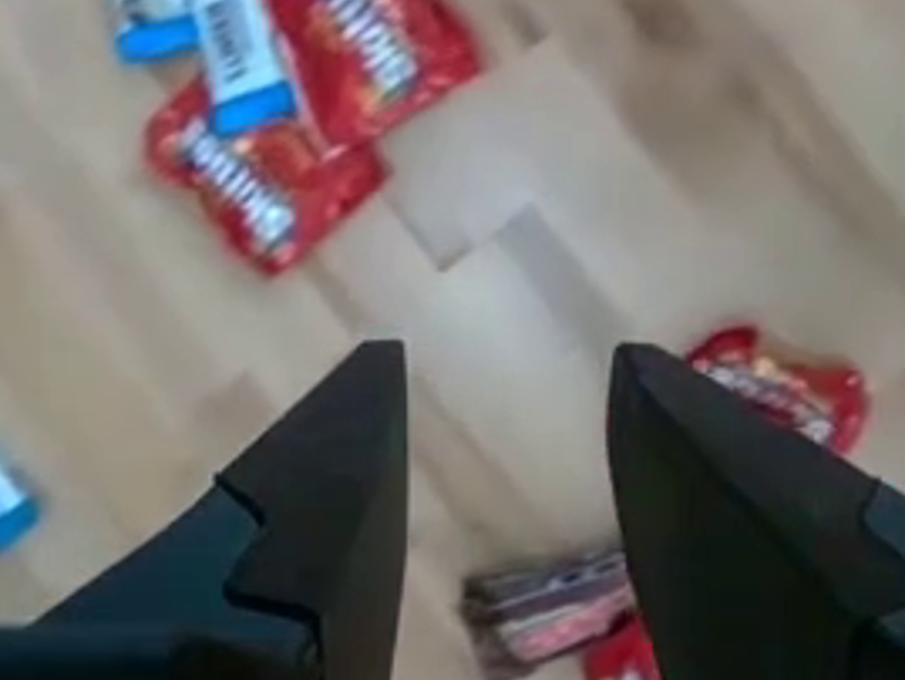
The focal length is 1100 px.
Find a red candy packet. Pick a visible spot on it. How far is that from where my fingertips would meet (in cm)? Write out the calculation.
Where the fingertips would meet: pixel (537, 403), depth ≈ 10.9 cm
Red candy packet: pixel (381, 42), depth ≈ 40.1 cm
Forward = object depth - fingertip depth = 40.1 - 10.9 = 29.2 cm
Right of the fingertips ≈ -2.9 cm
Down from the fingertips ≈ -8.2 cm
Total distance = √(forward² + right² + down²) = √(29.2² + (-2.9)² + (-8.2)²) = 30.5 cm
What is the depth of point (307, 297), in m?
0.431
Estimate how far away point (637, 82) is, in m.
0.397
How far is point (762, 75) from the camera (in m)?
0.387
